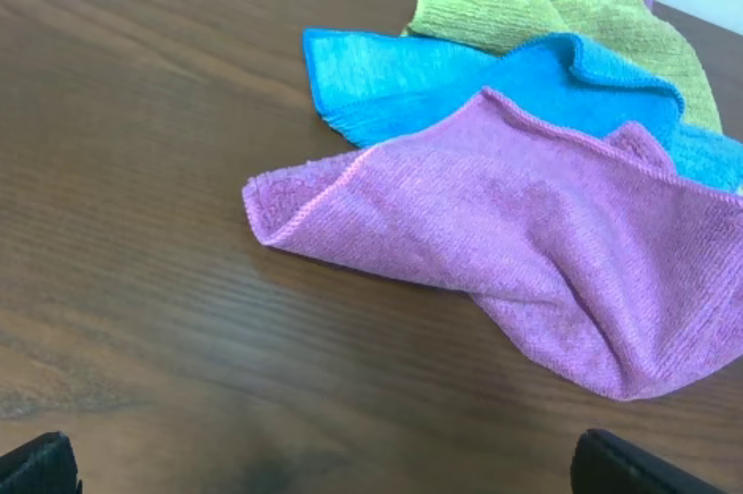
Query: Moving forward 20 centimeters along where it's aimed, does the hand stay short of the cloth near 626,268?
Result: No.
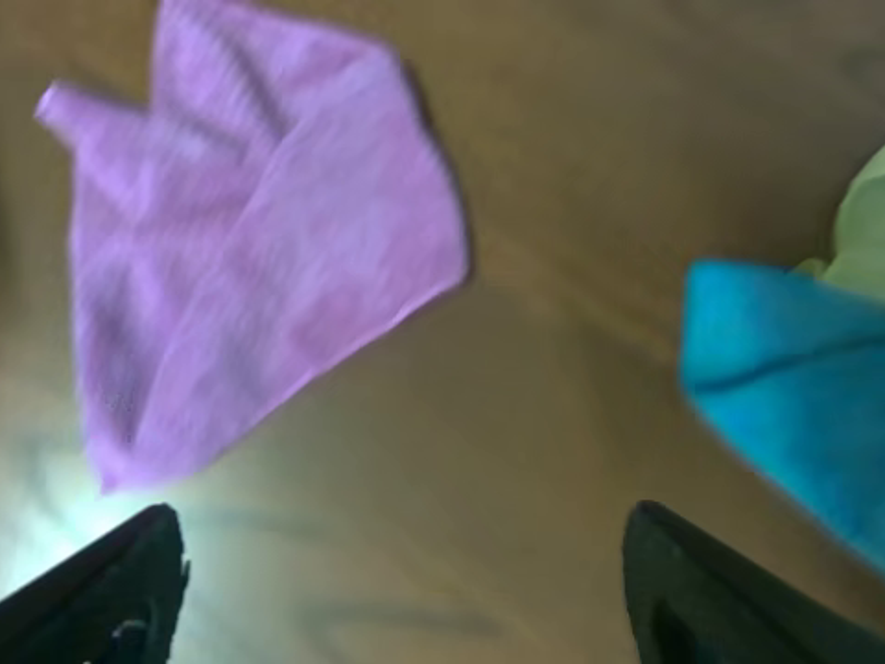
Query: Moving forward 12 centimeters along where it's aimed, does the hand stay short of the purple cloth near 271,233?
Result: Yes.
